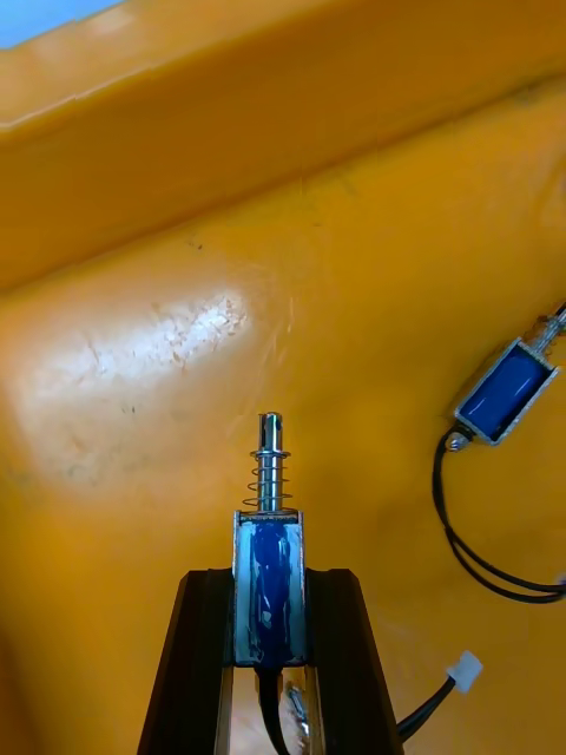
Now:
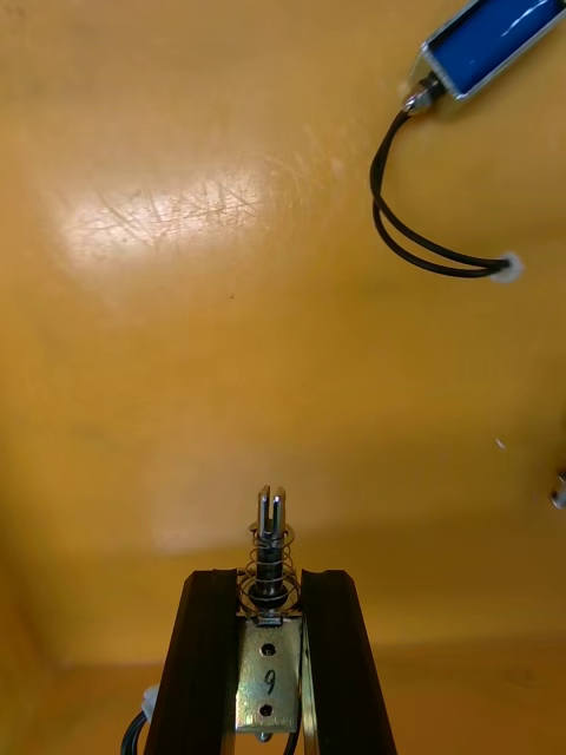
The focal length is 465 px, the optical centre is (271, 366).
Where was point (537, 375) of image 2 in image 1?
out of view
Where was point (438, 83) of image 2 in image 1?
[470, 430]
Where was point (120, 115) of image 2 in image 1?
[216, 473]
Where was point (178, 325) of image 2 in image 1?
hidden
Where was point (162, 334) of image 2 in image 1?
hidden
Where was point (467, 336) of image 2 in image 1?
[541, 606]
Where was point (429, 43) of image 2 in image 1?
[459, 409]
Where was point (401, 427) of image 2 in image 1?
[505, 702]
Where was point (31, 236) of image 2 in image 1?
[143, 579]
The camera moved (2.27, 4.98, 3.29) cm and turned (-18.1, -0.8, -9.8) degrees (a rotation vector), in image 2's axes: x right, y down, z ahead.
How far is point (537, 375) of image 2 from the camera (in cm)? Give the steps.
Same point in image 1: out of view, so can't triangulate
Depth ≈ 13.2 cm
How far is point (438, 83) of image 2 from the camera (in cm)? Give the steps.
Same point in image 1: (470, 430)
Lens distortion: small
Corrected for the turn = (470, 430) rotated by (18.1, 0.8, 9.8) degrees = (476, 316)
Parallax in y = 316 - 83 = 233 px
Pixels from centre = 316 - 366 = -50 px
Depth = (focal length * move down - pixels from centre * move ahead) / parallax = (465 * 4.98 - (-50) * 3.29) / 233 = (2315.7 - (-164.5)) / 233 = 2480.2 / 233 = 10.6 cm
